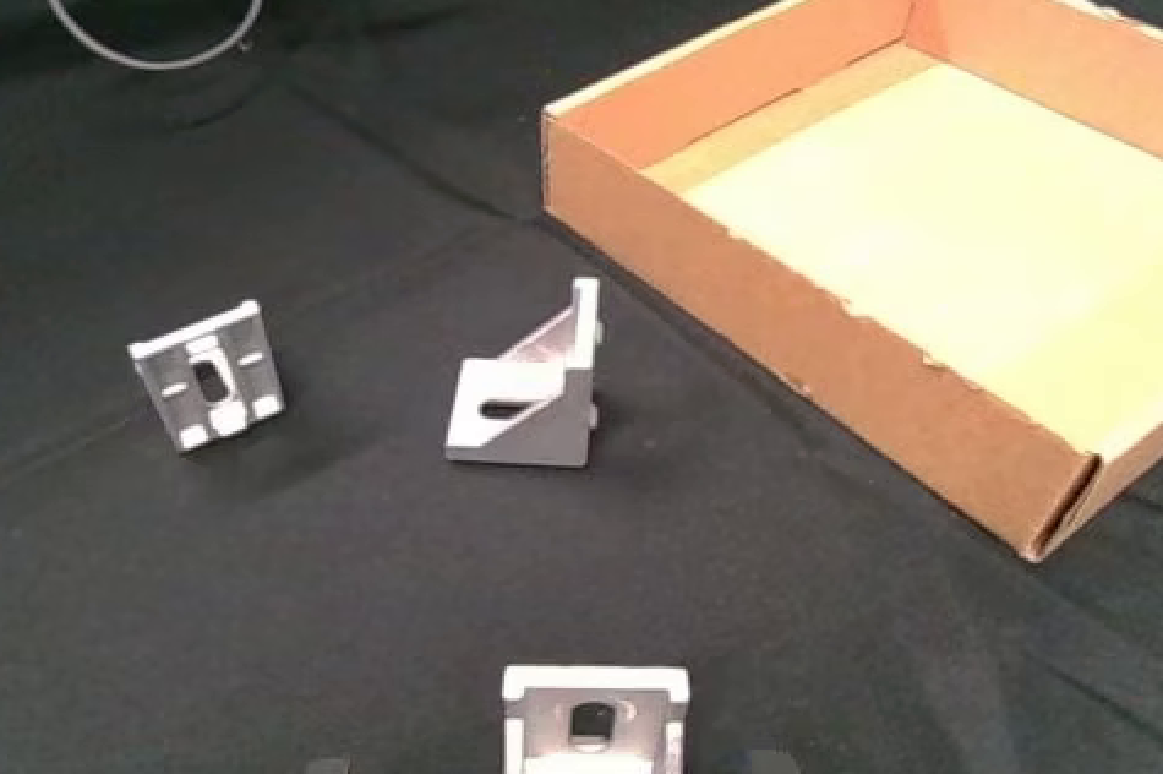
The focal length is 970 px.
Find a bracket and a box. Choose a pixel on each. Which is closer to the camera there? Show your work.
Bracket: at (209, 373), depth ≈ 27.3 cm
Box: at (953, 192), depth ≈ 34.5 cm
Depths: 27.3 < 34.5
Closer to the camera: bracket
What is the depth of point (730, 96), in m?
0.368
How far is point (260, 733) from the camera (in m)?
0.226
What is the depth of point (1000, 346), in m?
0.294
